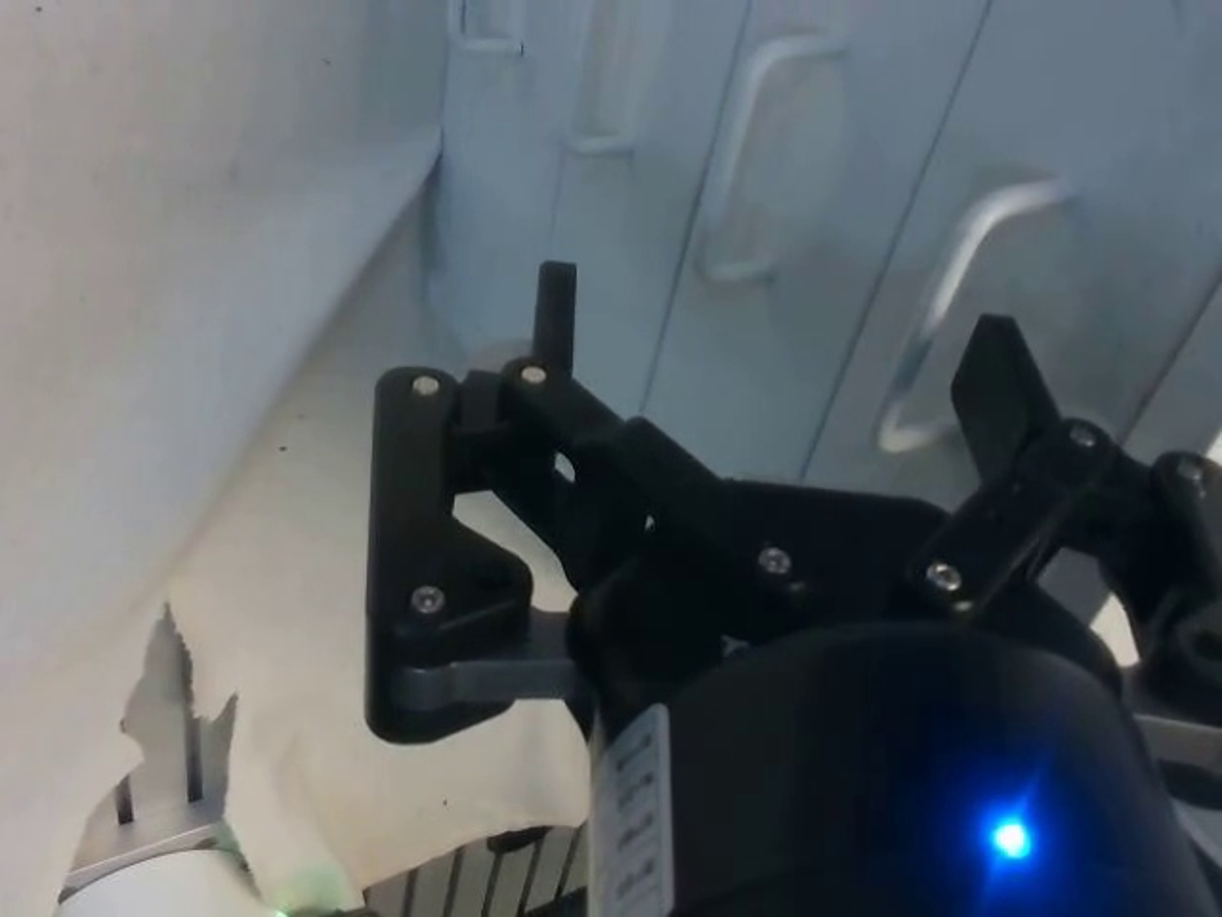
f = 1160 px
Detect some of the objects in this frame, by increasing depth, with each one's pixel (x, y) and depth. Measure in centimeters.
1. white drawer cabinet: [1072, 184]; 23.7 cm
2. white drawer cabinet: [833, 113]; 29.1 cm
3. white drawer cabinet: [648, 79]; 35.4 cm
4. white cloth sheet: [189, 191]; 45.2 cm
5. white drawer cabinet: [497, 184]; 45.7 cm
6. white cloth sheet: [268, 608]; 62.5 cm

